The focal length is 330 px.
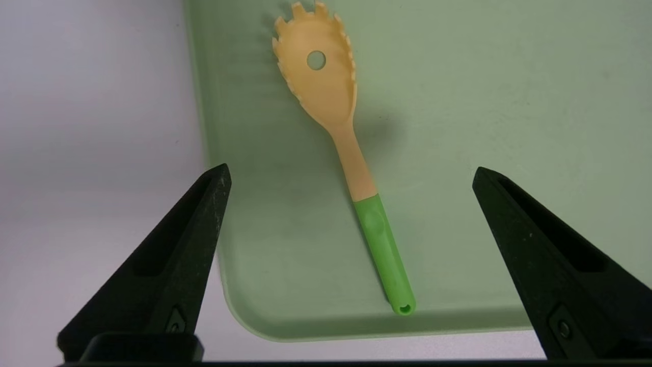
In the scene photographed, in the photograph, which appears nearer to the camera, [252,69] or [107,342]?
[107,342]

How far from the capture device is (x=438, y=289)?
19.9 cm

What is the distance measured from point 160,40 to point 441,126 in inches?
6.26

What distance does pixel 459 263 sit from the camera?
195mm

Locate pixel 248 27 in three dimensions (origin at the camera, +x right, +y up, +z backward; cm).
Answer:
(-4.0, 8.3, -17.1)

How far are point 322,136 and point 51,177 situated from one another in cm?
16.1

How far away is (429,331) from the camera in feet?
0.651

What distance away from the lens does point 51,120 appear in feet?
0.603

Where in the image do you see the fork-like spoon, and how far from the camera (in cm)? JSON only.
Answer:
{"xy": [352, 163], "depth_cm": 17.2}

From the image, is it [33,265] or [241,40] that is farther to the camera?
[33,265]

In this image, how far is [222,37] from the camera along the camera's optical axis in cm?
17.2

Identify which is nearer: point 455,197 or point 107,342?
point 107,342

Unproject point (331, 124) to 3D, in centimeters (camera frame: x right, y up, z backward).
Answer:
(0.3, 3.1, -17.0)

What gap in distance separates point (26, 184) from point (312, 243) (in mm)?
172

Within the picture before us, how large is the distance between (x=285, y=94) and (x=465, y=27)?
0.330 ft

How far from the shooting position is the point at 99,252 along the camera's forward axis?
199mm

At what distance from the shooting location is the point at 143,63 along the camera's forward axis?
177 mm

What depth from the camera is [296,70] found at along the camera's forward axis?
6.58 inches
